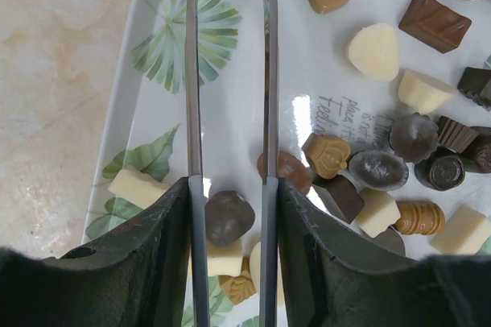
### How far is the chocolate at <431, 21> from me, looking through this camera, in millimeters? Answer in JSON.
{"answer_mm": 204}

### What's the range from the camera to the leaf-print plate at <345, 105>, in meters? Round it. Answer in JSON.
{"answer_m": 0.22}

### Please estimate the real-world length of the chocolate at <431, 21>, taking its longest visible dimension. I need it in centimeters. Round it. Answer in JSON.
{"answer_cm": 4}

